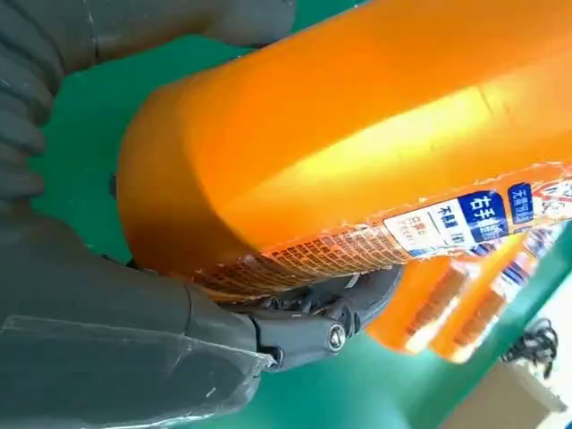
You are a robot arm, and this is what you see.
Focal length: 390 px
measured depth of the surface at (522, 401):
65.5 centimeters.
farther from camera (the surface at (488, 271) vs the surface at (350, 352)):
The surface at (350, 352).
farther from viewpoint the surface at (531, 361) vs the surface at (60, 210):
The surface at (531, 361).
the surface at (103, 187) depth:
19.6 centimeters.
the surface at (393, 336) depth (from camera):
29.4 centimeters.
